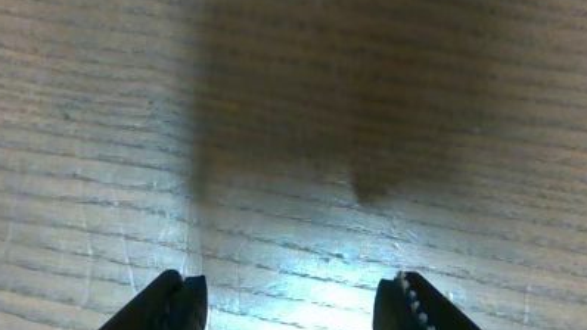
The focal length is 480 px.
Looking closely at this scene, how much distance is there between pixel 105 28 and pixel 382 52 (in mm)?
67

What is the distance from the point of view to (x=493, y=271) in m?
0.123

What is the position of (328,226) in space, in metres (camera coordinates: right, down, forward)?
(0.009, 0.015, 0.122)

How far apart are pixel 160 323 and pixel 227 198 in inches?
1.79

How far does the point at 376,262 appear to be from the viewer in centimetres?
12.4

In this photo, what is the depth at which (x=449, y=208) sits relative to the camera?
0.120 meters

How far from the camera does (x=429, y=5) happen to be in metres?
0.109

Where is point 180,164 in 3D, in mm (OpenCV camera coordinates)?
(-28, 0, 120)

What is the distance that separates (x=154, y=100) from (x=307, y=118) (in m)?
0.038

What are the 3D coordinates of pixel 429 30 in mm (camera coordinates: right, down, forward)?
(32, -32, 110)

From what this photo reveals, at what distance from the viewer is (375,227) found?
122 mm

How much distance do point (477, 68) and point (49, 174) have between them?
4.29 inches

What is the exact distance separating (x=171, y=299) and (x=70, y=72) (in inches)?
2.50

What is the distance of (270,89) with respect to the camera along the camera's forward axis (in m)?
0.115

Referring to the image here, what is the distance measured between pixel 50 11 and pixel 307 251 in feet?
0.283

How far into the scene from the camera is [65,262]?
127 mm

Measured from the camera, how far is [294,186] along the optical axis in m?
0.120

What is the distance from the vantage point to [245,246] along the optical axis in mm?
124
